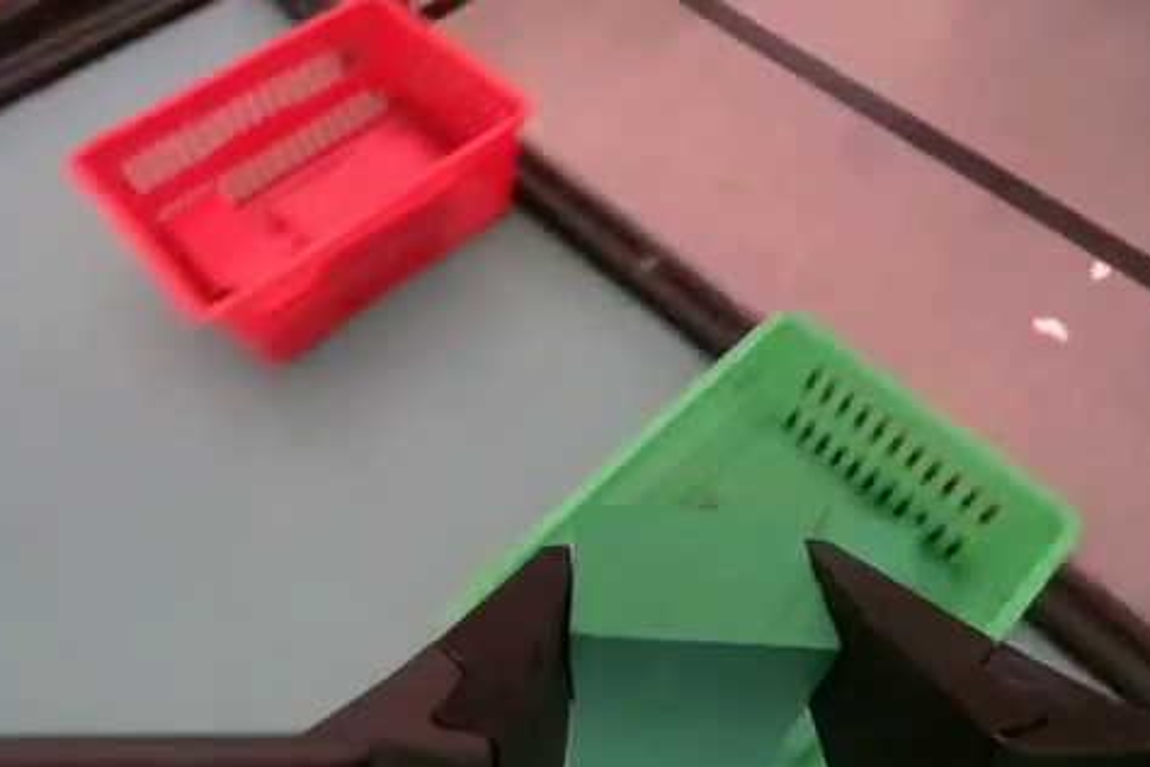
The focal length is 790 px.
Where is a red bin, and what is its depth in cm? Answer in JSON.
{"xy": [299, 171], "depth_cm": 35.1}
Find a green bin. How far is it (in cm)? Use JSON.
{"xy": [894, 474], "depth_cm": 26.7}
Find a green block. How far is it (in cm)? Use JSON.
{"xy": [697, 641], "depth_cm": 8.6}
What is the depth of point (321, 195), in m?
0.34
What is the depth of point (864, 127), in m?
1.31
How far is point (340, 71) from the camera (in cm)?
34.5
